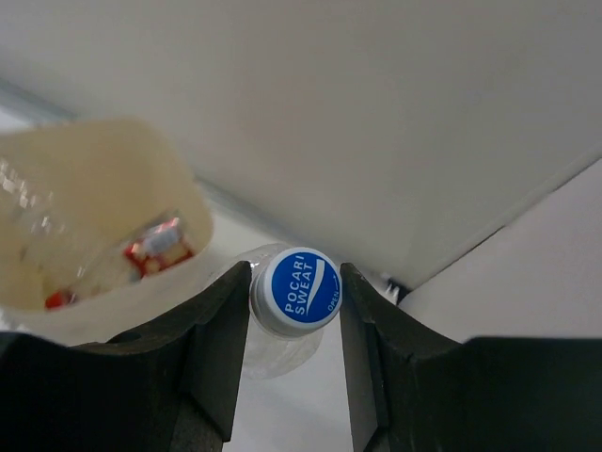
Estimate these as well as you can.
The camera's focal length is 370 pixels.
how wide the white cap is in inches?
1.2
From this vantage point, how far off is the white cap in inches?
4.5
